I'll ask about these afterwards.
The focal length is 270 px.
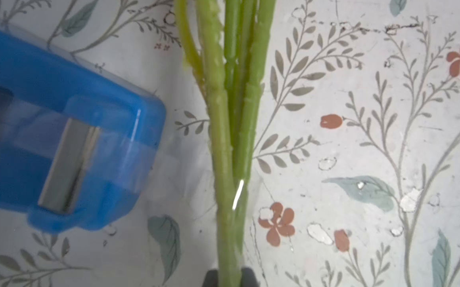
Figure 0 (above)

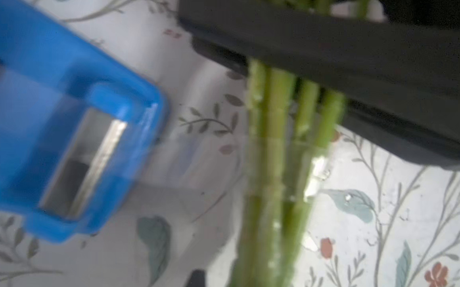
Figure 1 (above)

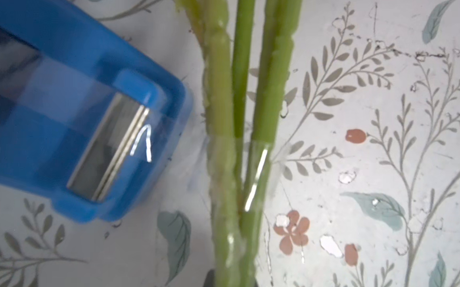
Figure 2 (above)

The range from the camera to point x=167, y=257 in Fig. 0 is 12.1 cm.
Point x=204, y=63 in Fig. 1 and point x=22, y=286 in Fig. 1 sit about 10.5 cm from each other.
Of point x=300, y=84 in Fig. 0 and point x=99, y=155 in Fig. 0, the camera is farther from point x=300, y=84 in Fig. 0.
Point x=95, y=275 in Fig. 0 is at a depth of 12.2 cm.
